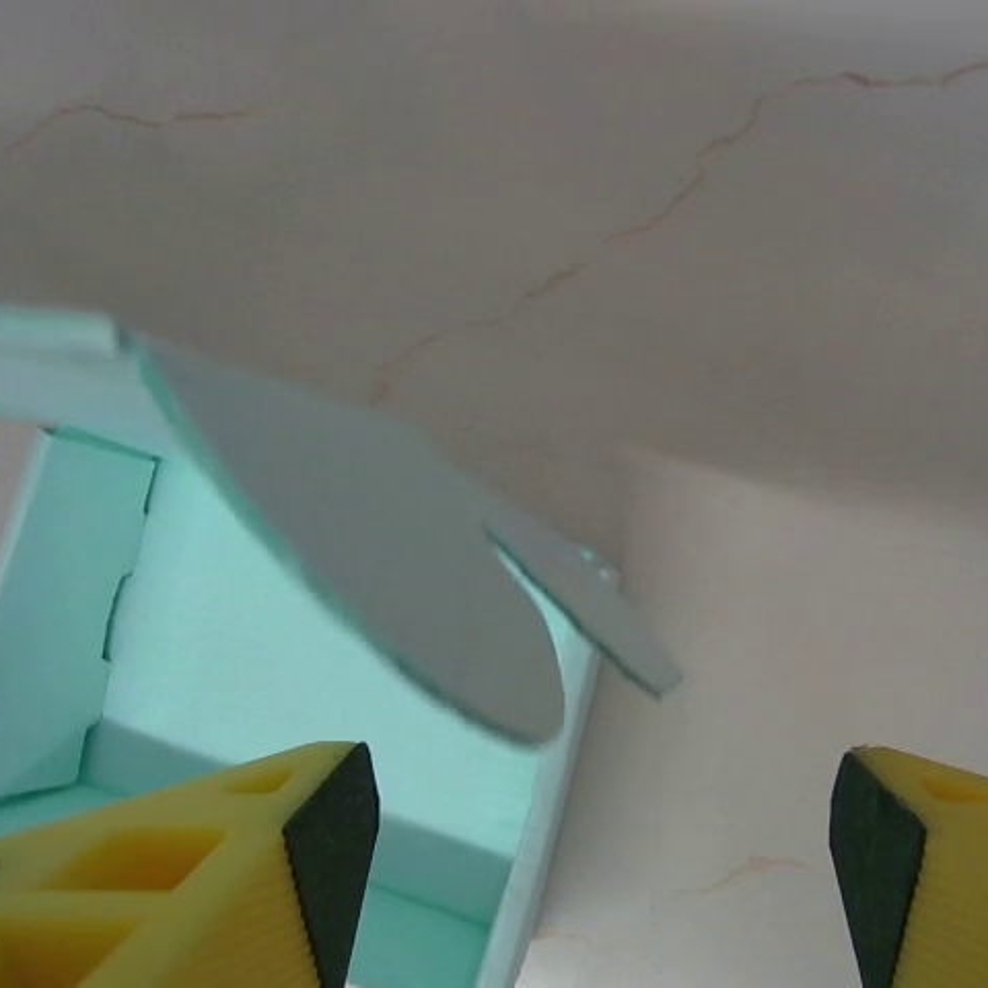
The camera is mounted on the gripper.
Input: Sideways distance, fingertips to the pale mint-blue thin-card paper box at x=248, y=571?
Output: Left by 10.4 cm.
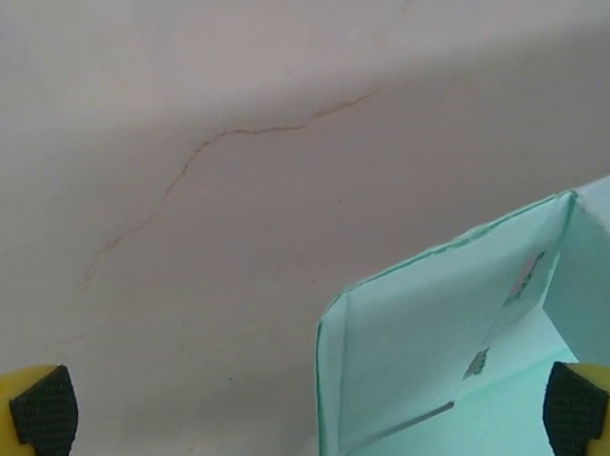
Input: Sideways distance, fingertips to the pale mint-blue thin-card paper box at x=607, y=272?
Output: Right by 5.8 cm.
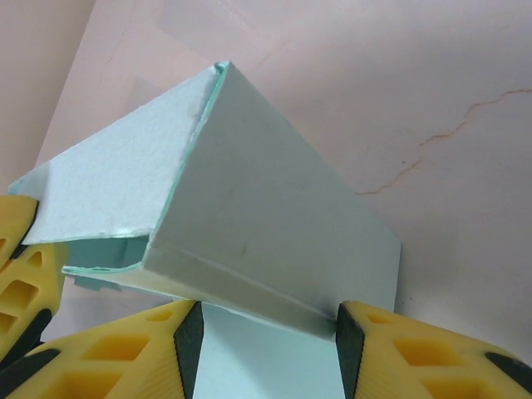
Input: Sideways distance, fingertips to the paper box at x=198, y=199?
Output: Left by 1.4 cm.
